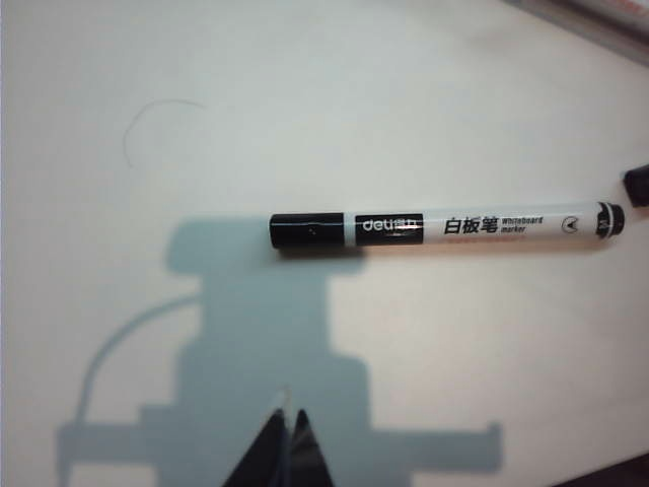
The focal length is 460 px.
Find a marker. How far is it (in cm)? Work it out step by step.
Pixel: (591, 220)
Edges: (270, 230), (623, 220)
Apparent size = sqrt((623 - 270)^2 + (230 - 220)^2) = 353 px
True size: about 14.2 cm
Depth = focal length * true size / apparent size = 460 * 14.2 / 353 = 18.5 cm
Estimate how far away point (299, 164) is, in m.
0.21
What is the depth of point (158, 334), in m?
0.20
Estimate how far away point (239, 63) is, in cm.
21.2
